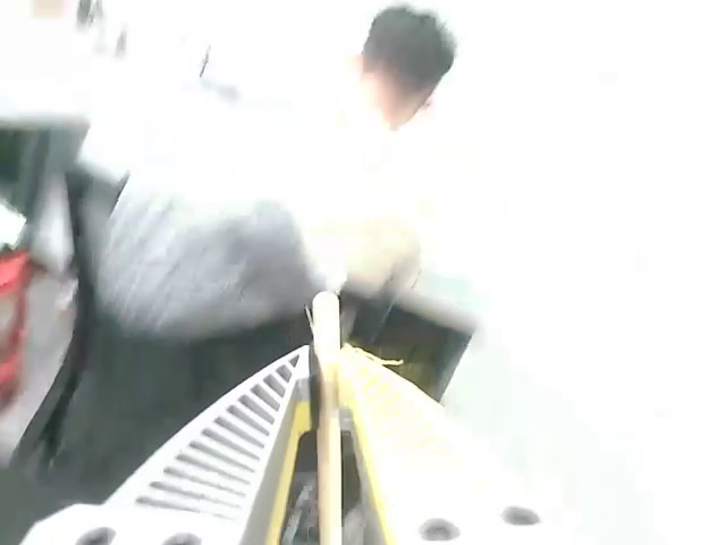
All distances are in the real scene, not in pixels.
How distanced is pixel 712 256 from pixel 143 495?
1122 millimetres

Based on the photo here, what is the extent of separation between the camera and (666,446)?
946 millimetres

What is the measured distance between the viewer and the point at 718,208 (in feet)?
3.135

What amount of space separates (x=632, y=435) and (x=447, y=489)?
3.632ft

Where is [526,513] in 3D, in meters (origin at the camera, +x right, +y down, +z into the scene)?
(0.025, 0.035, 0.074)

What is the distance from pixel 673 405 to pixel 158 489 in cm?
110.0

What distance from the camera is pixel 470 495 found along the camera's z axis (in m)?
0.078

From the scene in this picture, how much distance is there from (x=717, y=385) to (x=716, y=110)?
50.5cm

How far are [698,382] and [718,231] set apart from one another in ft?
0.915

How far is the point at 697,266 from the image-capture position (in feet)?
3.187

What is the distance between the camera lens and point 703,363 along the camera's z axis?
928mm

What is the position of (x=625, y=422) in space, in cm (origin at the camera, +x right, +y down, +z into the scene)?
(54.2, 30.9, 102.2)

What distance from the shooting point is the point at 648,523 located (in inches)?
36.45

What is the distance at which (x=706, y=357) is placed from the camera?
928 millimetres

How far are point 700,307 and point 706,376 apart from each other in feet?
0.417

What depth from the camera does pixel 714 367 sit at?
2.990 ft

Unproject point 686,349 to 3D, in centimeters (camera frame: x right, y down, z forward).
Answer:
(62.5, 15.4, 96.2)

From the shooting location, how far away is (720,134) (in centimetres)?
95.8
